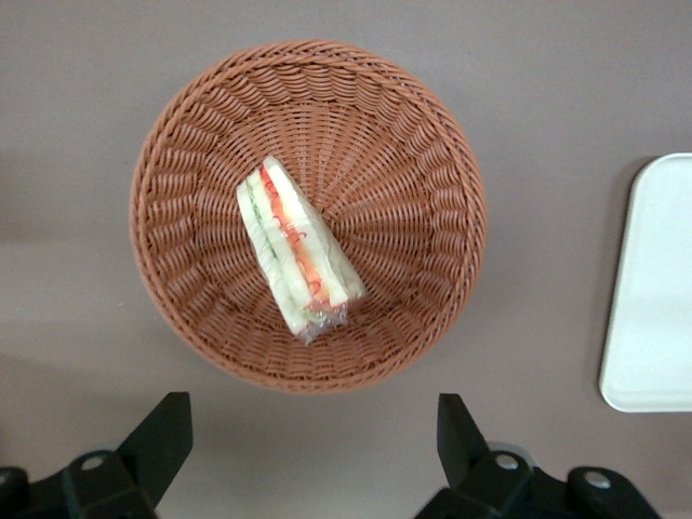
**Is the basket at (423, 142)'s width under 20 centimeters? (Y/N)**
N.

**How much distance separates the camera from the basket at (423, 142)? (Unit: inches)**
13.6 inches.

